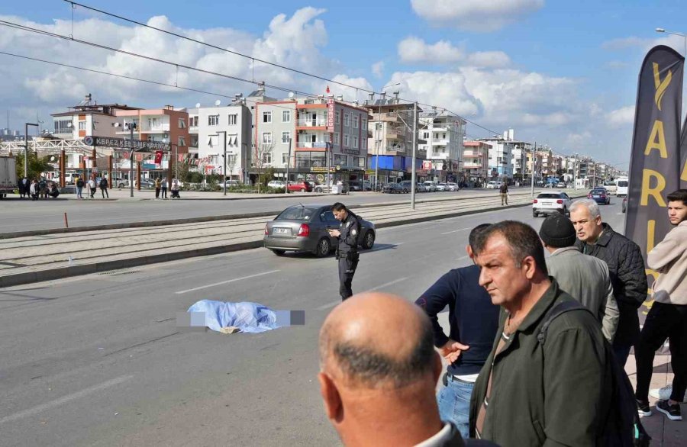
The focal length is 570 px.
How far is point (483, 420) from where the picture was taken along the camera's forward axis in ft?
7.72

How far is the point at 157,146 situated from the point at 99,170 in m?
32.4

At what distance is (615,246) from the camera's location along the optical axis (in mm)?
4258

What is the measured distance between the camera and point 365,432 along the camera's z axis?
1.27 metres

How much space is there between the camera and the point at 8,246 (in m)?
15.0

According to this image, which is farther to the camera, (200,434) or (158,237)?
(158,237)

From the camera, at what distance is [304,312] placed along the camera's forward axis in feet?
28.7

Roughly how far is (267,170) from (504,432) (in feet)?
234

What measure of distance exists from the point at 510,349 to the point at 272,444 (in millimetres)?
2673

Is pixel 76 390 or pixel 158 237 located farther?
pixel 158 237

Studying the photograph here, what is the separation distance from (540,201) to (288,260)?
22.3 m

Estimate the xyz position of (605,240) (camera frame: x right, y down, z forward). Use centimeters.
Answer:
(198, 13, 431)

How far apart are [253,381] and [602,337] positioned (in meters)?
4.22

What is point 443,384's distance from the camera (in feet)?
11.1

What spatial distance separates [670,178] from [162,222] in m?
18.8

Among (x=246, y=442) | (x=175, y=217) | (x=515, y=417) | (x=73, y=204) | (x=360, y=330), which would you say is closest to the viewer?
(x=360, y=330)

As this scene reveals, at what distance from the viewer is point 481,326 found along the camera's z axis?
334cm

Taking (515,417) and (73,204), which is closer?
(515,417)

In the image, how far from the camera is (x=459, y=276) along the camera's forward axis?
11.4ft

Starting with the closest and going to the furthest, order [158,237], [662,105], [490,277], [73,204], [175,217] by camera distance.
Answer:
[490,277]
[662,105]
[158,237]
[175,217]
[73,204]

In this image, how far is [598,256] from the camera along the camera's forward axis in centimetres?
427

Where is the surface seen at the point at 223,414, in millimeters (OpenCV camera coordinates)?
(-1024, 1629, 4859)

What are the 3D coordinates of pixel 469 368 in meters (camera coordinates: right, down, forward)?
(0.73, 0.84, 3.31)
